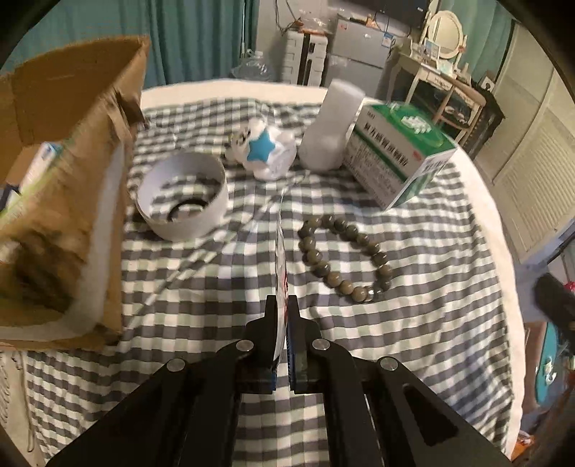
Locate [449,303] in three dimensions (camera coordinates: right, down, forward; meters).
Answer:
(0.158, 0.053, 0.154)

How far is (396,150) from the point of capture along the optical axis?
5.98 inches

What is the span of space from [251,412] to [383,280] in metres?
0.140

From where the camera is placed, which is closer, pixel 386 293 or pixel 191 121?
pixel 386 293

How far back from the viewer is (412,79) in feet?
3.305

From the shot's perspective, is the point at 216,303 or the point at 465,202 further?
the point at 465,202

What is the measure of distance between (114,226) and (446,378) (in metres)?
0.278

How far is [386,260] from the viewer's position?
0.567ft

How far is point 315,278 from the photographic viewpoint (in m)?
0.162

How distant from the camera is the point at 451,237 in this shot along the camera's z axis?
192 mm

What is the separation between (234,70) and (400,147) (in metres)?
1.552

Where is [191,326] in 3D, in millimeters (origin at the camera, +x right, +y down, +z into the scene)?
(-60, 55, 137)

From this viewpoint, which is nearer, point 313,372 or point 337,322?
point 313,372

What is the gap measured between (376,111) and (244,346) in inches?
7.66

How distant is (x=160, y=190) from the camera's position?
0.189m

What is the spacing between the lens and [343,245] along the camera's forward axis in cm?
17.9

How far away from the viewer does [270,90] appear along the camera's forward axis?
300 millimetres
